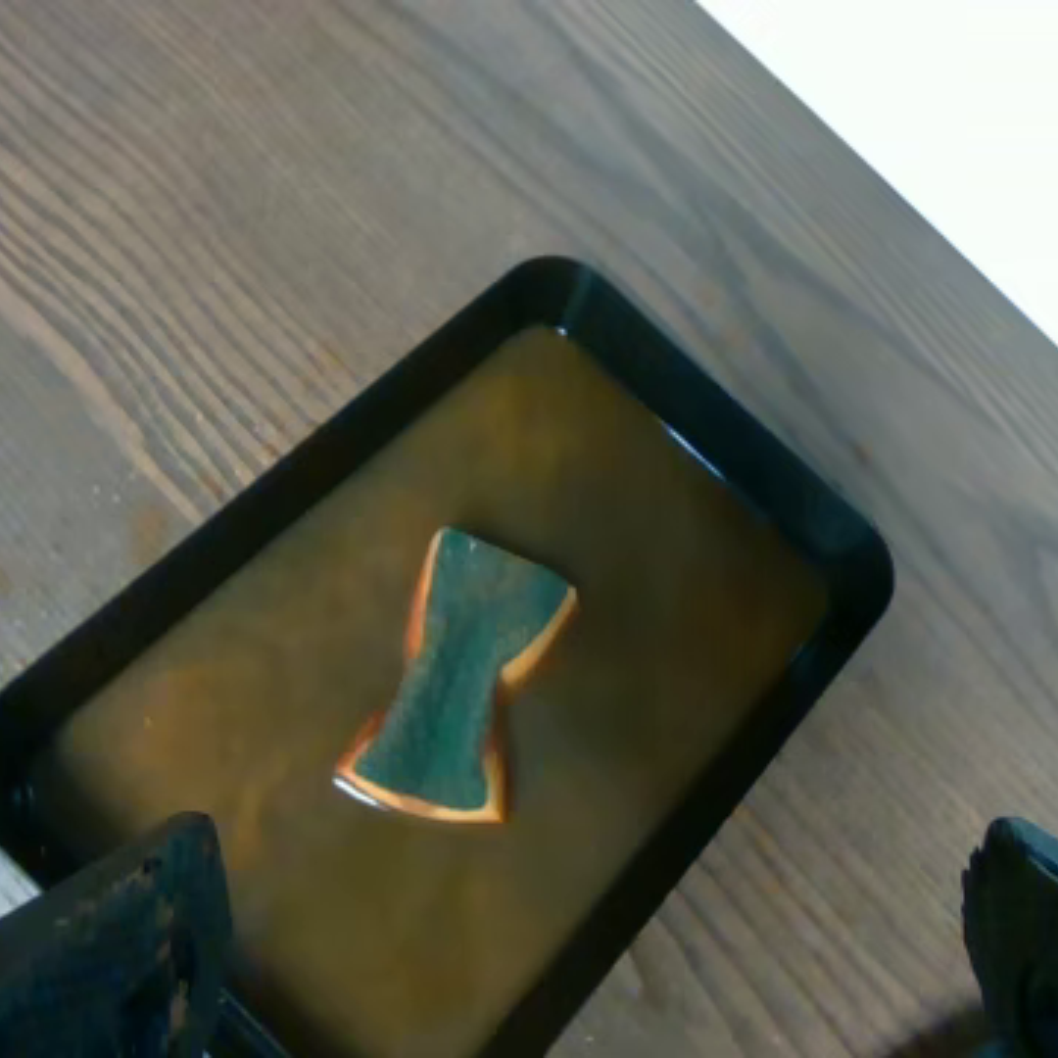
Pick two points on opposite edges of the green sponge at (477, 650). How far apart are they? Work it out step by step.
Real span ≈ 9.0 cm
Opposite edges: (412, 813), (516, 557)
Span in the image = √((516 − 412)² + (813 − 557)²) = 276 px
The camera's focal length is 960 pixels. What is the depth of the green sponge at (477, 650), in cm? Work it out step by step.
Depth = focal length × real span ÷ span in the image = 960 × 9.0 ÷ 276 = 31.3 cm
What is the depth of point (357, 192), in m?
0.399
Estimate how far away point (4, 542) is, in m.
0.322
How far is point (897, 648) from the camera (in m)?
0.391
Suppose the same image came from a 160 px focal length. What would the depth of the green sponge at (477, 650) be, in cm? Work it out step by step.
Depth = focal length × real span ÷ span in the image = 160 × 9.0 ÷ 276 = 5.2 cm
